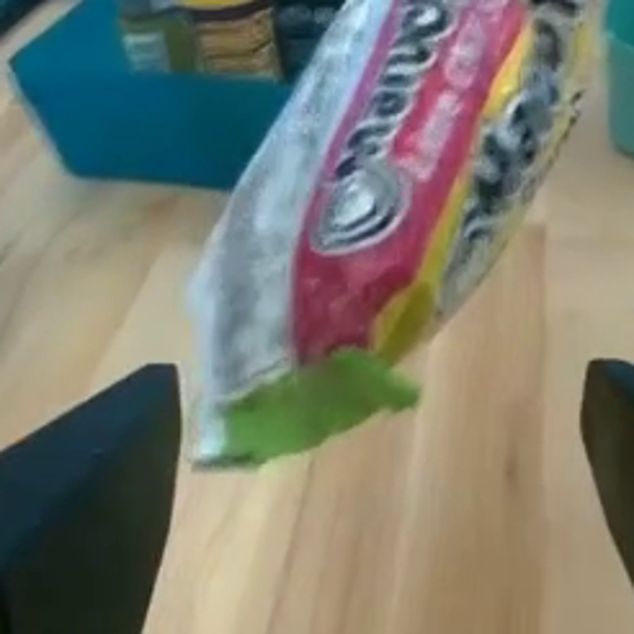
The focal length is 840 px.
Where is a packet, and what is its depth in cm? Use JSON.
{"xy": [393, 179], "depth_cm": 13.9}
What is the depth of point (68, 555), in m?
0.069
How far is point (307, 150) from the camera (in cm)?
15.0
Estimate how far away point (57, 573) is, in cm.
6.7
